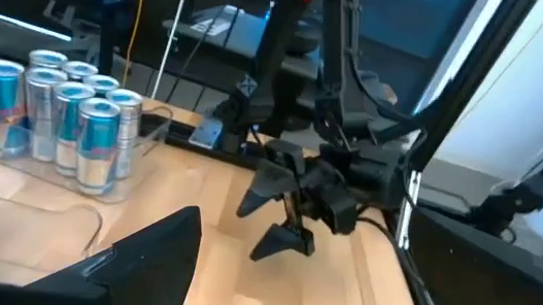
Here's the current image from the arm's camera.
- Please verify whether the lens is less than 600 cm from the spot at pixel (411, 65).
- Yep.
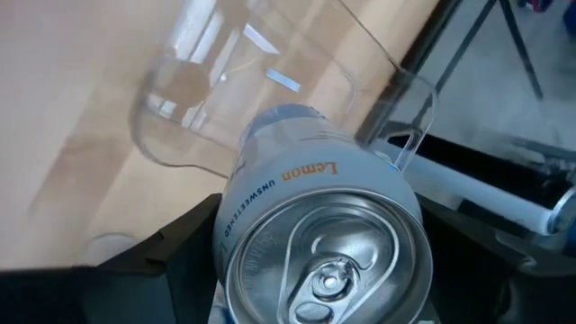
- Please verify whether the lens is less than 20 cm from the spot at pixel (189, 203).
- Nope.
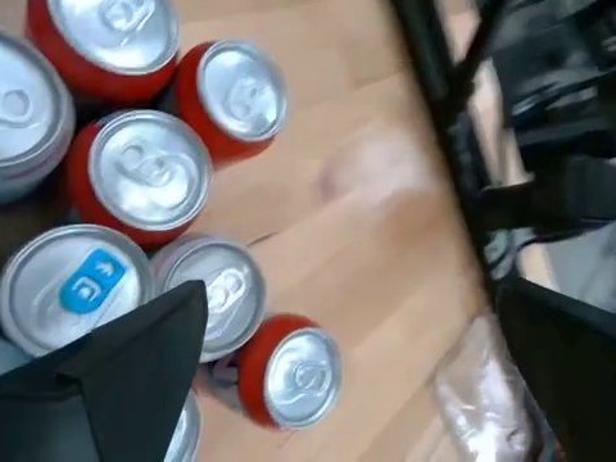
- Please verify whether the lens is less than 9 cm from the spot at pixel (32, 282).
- Nope.
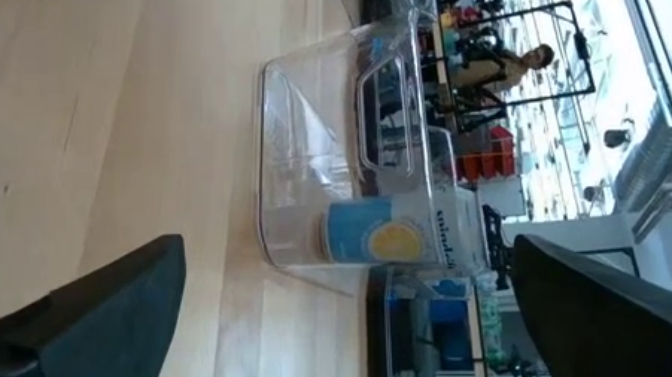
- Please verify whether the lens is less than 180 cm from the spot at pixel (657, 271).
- Nope.
